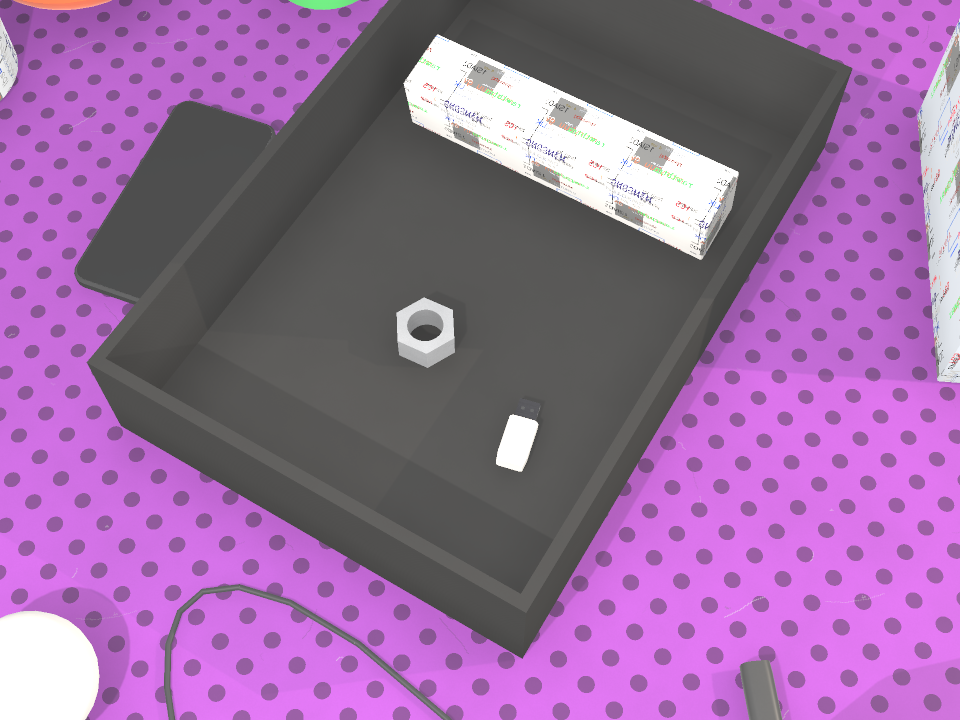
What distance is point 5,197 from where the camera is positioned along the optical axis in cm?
83.9

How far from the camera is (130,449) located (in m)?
0.757

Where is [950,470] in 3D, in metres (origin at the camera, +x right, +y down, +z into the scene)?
(0.259, 0.061, 0.749)

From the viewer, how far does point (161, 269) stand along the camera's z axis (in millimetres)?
803

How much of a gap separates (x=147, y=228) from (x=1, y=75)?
0.488 feet

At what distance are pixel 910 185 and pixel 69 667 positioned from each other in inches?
22.09

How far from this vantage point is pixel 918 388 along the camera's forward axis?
0.773 metres

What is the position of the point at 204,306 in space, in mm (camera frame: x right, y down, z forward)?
(-156, -30, 771)

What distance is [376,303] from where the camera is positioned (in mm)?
798

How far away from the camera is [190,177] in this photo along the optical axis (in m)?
0.835

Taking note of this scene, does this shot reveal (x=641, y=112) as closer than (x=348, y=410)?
No

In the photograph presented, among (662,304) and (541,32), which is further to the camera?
(541,32)

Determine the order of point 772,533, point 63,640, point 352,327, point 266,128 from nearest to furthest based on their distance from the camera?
point 63,640 < point 772,533 < point 352,327 < point 266,128

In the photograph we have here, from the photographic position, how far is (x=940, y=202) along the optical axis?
79.7cm

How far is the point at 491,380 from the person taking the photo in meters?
0.773

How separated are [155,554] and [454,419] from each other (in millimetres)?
178

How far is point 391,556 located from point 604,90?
0.356 metres
